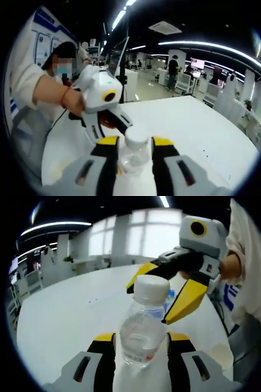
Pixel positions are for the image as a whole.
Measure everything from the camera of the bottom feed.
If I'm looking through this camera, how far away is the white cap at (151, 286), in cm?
6 centimeters

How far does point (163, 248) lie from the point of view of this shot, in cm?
213 centimeters

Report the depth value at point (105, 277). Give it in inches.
27 inches

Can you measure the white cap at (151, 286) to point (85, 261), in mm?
3298 millimeters

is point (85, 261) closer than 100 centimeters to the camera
Nope

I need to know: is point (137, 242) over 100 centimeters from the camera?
Yep

